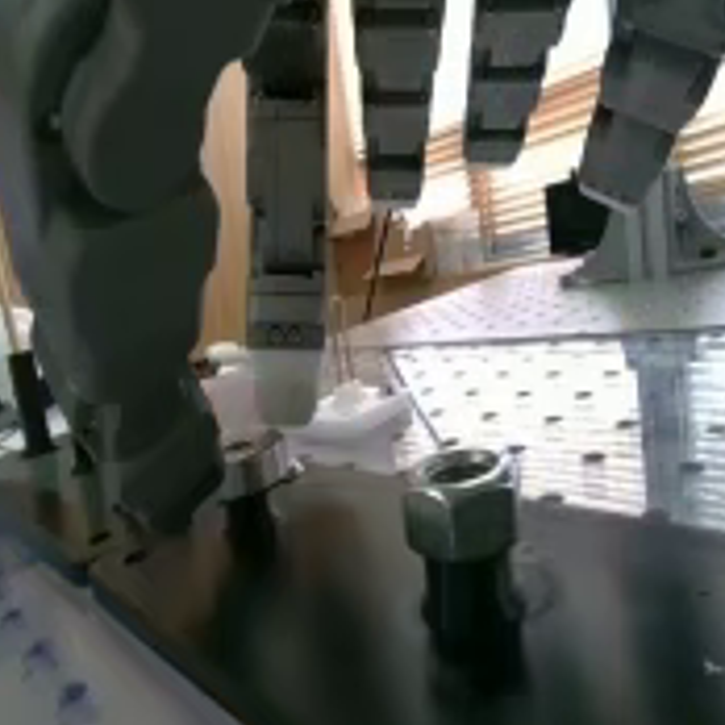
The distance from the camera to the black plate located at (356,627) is 10.0 centimetres.
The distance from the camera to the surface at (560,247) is 253.2 centimetres.
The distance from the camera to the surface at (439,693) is 8.1 centimetres.
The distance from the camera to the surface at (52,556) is 16.9 centimetres.
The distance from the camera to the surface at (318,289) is 14.9 centimetres.
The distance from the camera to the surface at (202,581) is 12.7 centimetres.
